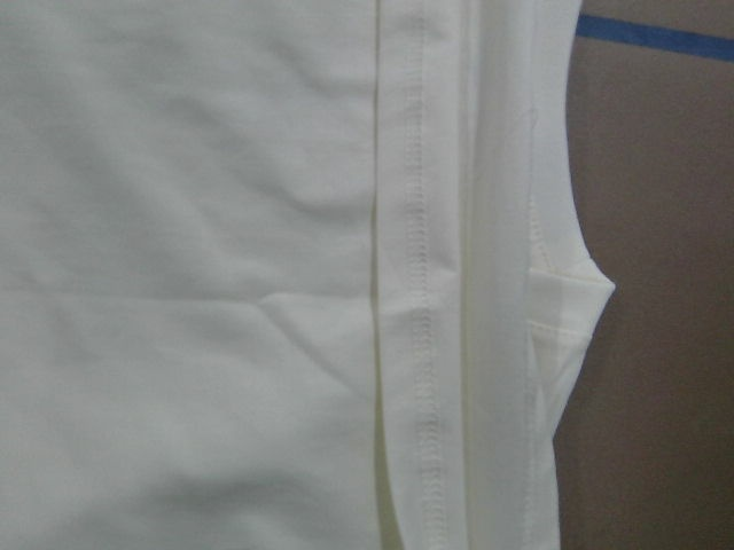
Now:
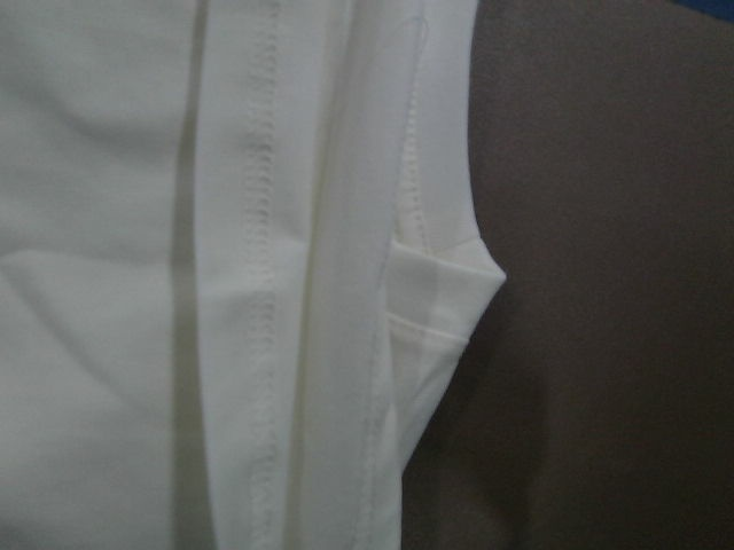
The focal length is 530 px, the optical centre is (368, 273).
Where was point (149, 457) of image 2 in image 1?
[368, 434]
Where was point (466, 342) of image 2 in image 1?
[590, 337]
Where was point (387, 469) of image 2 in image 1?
[541, 437]
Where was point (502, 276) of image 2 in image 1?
[612, 286]
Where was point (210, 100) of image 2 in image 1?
[386, 179]
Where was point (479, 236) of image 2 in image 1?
[590, 257]
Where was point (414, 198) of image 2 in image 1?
[537, 233]
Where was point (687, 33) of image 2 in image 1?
out of view
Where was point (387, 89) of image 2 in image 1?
[510, 157]
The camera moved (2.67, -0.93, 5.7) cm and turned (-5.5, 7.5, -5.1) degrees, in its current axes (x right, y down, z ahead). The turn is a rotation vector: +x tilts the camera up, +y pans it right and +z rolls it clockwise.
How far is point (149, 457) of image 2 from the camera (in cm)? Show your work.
Same point in image 1: (368, 434)
Lens distortion: small
Without the rotation = (368, 434) rotated by (5.5, -7.5, 5.1) degrees = (287, 377)
Disparity in x = 287 - 149 = 138 px
Pixels from centre = 287 - 368 = -81 px
Depth = (focal length * move right - pixels from centre * move ahead) / disparity = (530 * 2.67 - (-81) * 5.7) / 138 = (1415.1 - (-461.7)) / 138 = 1876.8 / 138 = 13.6 cm
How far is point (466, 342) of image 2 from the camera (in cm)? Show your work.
Same point in image 1: (590, 337)
Lens distortion: small
Without the rotation = (590, 337) rotated by (5.5, -7.5, 5.1) degrees = (507, 300)
Disparity in y = 300 - 342 = -42 px
Pixels from centre = 300 - 273 = 27 px
Depth = (focal length * move down - pixels from centre * move ahead) / disparity = (530 * (-0.93) - 27 * 5.7) / (-42) = (-492.9 - 153.9) / (-42) = -646.8 / (-42) = 15.4 cm
